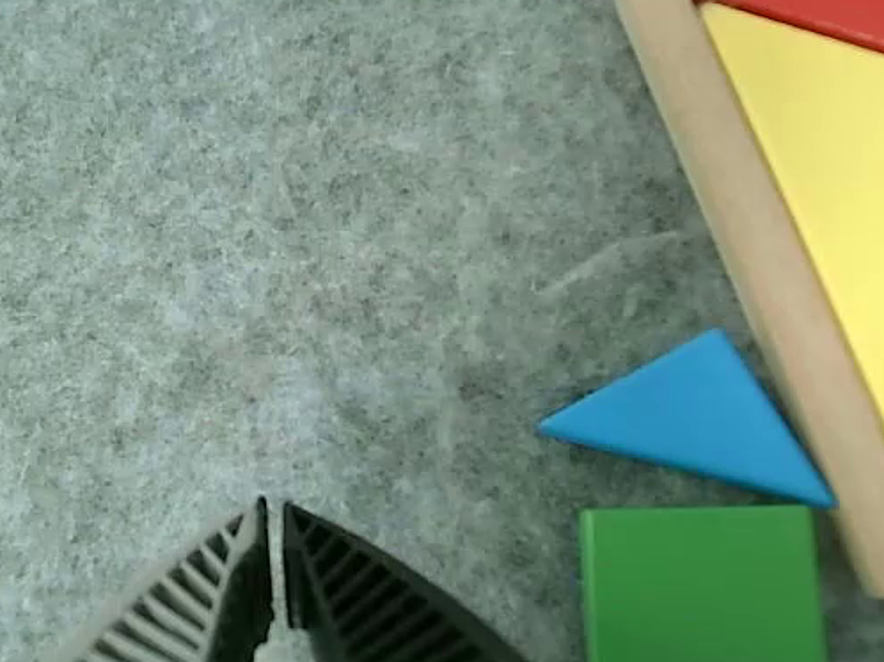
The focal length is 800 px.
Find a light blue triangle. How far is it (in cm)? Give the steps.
Pixel: (693, 425)
Opposite edges: (685, 469), (722, 330)
Span in the image = sqrt((722 - 685)^2 + (469 - 330)^2) = 144 px
Real span: about 2.4 cm
Depth = focal length * real span / span in the image = 800 * 2.4 / 144 = 13.3 cm
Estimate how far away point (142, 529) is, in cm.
16.0
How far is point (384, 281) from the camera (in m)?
0.16
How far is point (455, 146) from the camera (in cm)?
15.6
